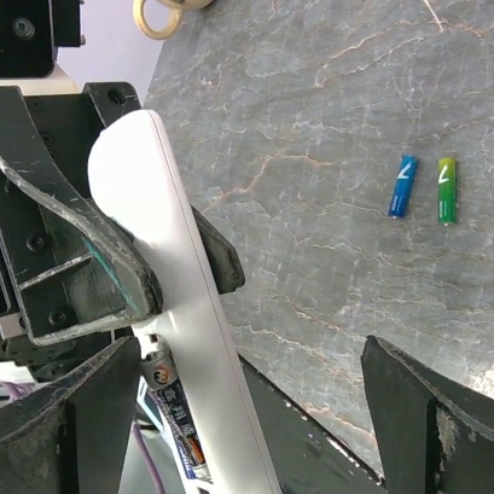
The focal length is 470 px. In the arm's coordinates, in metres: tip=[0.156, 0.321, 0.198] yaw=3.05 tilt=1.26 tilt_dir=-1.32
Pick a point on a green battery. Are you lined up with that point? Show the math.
Green battery: at (446, 191)
Going straight down, the gripper lands at: (250, 348)
Gap right in the picture: about -0.003 m
Gap up in the picture: about 0.111 m
Picture right, in the arm's axes = (cos(yaw), sin(yaw)) = (cos(3.05), sin(3.05)) = (-0.996, 0.091)
Picture up, in the arm's axes = (-sin(yaw), cos(yaw)) = (-0.091, -0.996)
Move = gap right * picture right + gap up * picture up = -0.003 * (-0.996, 0.091) + 0.111 * (-0.091, -0.996) = (-0.007, -0.111) m
New position = tip + move = (0.156, 0.321) + (-0.007, -0.111) = (0.149, 0.210) m
Distance to move = sqrt((-0.007)^2 + (-0.111)^2) = 0.111 m
Lined up (within 0.02 m)? 0.111 >= 0.02, so no
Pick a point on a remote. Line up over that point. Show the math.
Remote: at (190, 362)
Going straight down, the gripper lands at: (250, 348)
Gap right in the picture: about -0.009 m
Gap up in the picture: about -0.005 m
Picture right, in the arm's axes = (cos(yaw), sin(yaw)) = (cos(3.05), sin(3.05)) = (-0.996, 0.091)
Picture up, in the arm's axes = (-sin(yaw), cos(yaw)) = (-0.091, -0.996)
Move = gap right * picture right + gap up * picture up = -0.009 * (-0.996, 0.091) + (-0.005) * (-0.091, -0.996) = (0.009, 0.004) m
New position = tip + move = (0.156, 0.321) + (0.009, 0.004) = (0.165, 0.325) m
Distance to move = sqrt(0.009^2 + 0.004^2) = 0.010 m
Lined up already (within 0.02 m)? 0.010 < 0.02, so yes
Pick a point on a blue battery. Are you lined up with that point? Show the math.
Blue battery: at (401, 186)
Going straight down, the gripper lands at: (250, 348)
Gap right in the picture: about -0.034 m (measured in the arm's xy plane; from this camera angle, the point appears right of the landing spot)
Gap up in the picture: about 0.124 m
Picture right, in the arm's axes = (cos(yaw), sin(yaw)) = (cos(3.05), sin(3.05)) = (-0.996, 0.091)
Picture up, in the arm's axes = (-sin(yaw), cos(yaw)) = (-0.091, -0.996)
Move = gap right * picture right + gap up * picture up = -0.034 * (-0.996, 0.091) + 0.124 * (-0.091, -0.996) = (0.023, -0.127) m
New position = tip + move = (0.156, 0.321) + (0.023, -0.127) = (0.179, 0.194) m
Distance to move = sqrt(0.023^2 + (-0.127)^2) = 0.129 m
Lined up (within 0.02 m)? 0.129 >= 0.02, so no
